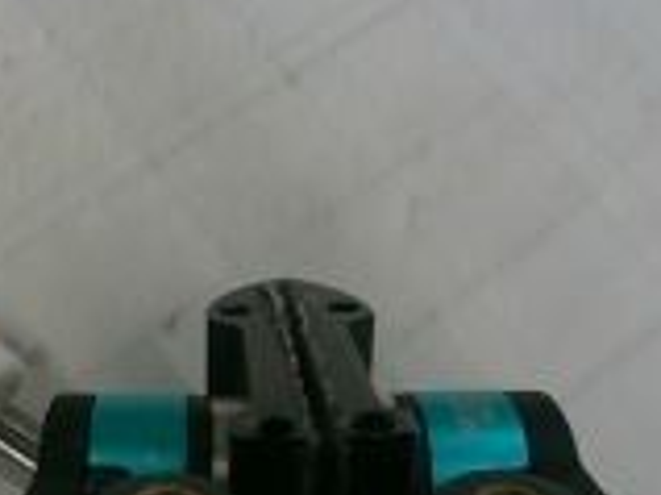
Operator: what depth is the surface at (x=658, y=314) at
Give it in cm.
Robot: 13.0 centimeters
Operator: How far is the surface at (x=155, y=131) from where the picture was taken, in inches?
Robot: 4.9 inches
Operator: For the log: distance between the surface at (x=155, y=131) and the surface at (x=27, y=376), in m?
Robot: 0.038 meters
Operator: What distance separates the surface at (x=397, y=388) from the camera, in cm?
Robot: 11.9 centimeters
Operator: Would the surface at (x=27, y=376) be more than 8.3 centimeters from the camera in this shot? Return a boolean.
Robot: True
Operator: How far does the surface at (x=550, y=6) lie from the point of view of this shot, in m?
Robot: 0.145 meters
